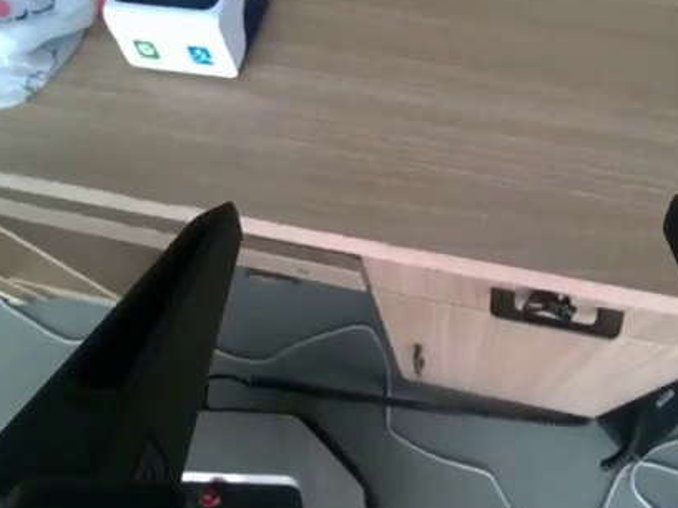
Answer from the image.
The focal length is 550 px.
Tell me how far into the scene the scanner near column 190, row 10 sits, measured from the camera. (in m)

0.407m

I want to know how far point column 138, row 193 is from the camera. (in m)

0.421m

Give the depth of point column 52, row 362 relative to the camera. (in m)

1.170m

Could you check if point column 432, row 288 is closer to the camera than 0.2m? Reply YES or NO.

NO

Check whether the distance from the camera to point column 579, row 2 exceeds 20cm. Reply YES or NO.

YES

